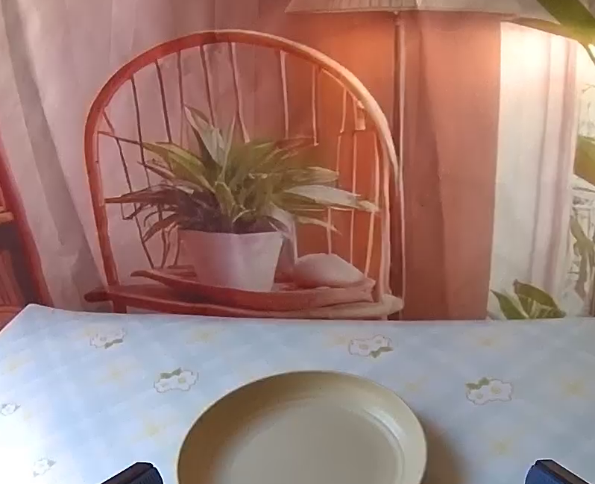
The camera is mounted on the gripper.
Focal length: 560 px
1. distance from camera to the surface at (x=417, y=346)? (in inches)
Approximately 22.0 inches
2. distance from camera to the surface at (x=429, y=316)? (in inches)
Approximately 28.3 inches
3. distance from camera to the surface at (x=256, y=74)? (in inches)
Approximately 24.1 inches
